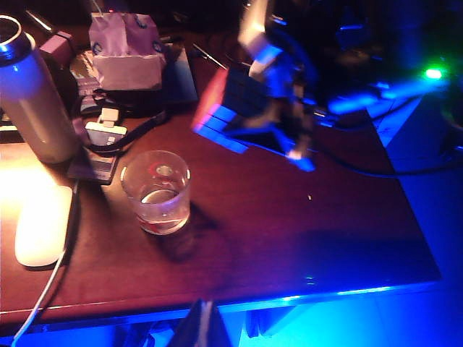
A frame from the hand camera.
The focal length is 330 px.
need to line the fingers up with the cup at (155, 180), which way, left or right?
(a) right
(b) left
(b)
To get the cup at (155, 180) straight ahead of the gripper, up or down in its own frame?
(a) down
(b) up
(a)
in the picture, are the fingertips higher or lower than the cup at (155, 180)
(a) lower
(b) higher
(a)
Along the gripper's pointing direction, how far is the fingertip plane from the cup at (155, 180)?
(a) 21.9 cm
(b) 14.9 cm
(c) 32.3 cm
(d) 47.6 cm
(c)
